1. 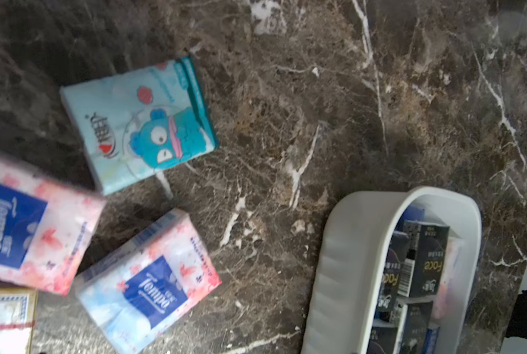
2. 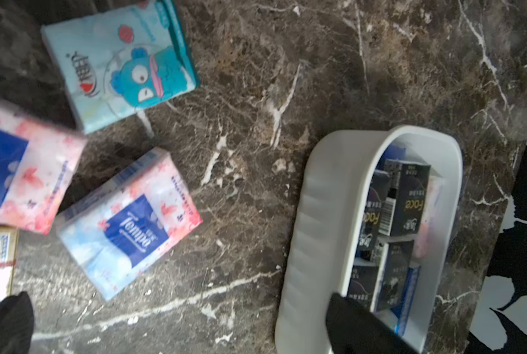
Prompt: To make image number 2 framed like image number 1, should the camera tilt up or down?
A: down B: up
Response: B: up

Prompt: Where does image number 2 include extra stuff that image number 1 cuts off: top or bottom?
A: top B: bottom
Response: B: bottom

